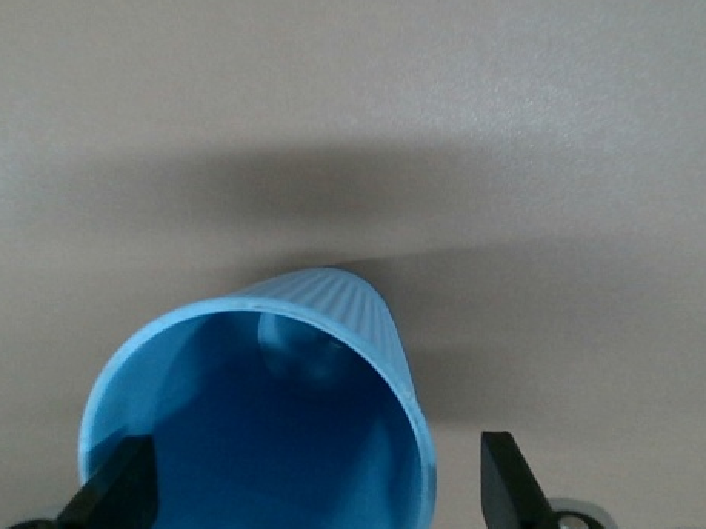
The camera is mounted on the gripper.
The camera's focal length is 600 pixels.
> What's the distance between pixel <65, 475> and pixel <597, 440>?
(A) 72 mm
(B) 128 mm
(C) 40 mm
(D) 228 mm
D
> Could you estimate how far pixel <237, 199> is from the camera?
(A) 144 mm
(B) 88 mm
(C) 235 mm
C
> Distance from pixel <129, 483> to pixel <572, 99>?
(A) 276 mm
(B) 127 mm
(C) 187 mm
C
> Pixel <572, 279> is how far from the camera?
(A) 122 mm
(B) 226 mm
B
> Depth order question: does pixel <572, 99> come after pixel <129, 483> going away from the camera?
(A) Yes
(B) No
A
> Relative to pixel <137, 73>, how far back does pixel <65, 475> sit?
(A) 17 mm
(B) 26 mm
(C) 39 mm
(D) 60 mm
C
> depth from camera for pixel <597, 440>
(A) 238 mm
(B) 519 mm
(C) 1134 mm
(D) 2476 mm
A
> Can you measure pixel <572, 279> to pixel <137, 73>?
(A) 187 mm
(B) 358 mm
A
